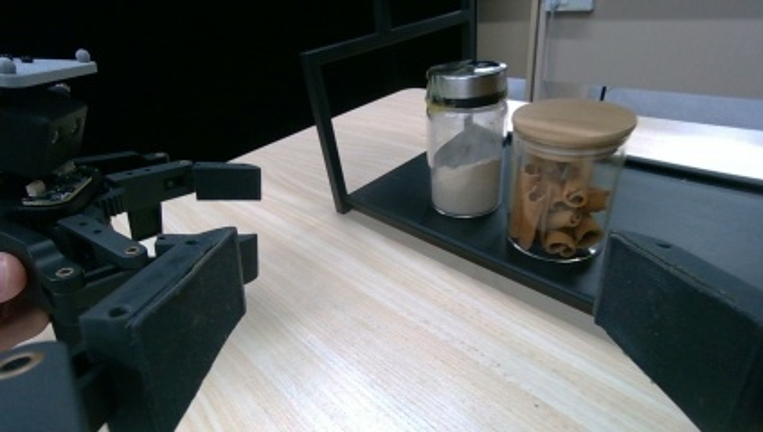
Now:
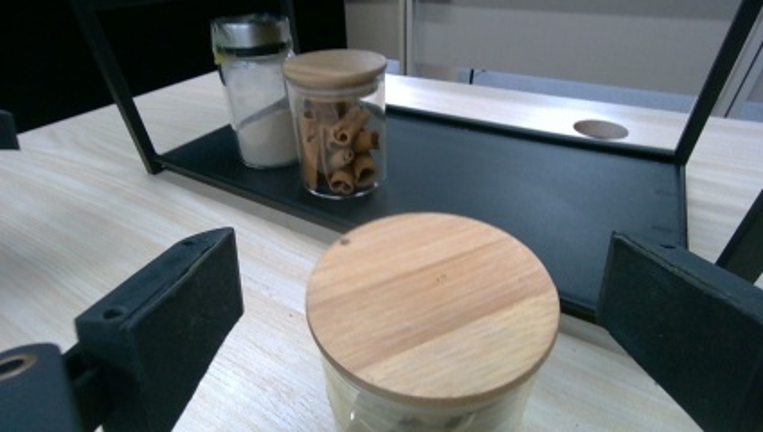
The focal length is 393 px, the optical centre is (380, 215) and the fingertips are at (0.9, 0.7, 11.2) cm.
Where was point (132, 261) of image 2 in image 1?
[348, 313]
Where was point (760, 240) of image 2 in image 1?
out of view
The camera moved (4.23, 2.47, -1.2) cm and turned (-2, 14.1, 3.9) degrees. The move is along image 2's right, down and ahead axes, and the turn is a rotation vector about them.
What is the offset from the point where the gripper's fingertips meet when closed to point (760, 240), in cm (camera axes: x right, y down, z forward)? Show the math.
In image 1: out of view, so can't triangulate
Depth by eye: about 19.0 cm
Right of the camera = (x - centre x) * depth / focal length = (760 - 380) * 19.0 / 393 = 18.4 cm
Down from the camera = (y - centre y) * depth / focal length = (240 - 215) * 19.0 / 393 = 1.2 cm
From the fingertips = (right, down, depth) - fingertips = (18.4, 1.2, 19.0) - (0.9, 0.7, 11.2) = (17.5, 0.5, 7.8) cm
Would closing now pinch that exact spot? no
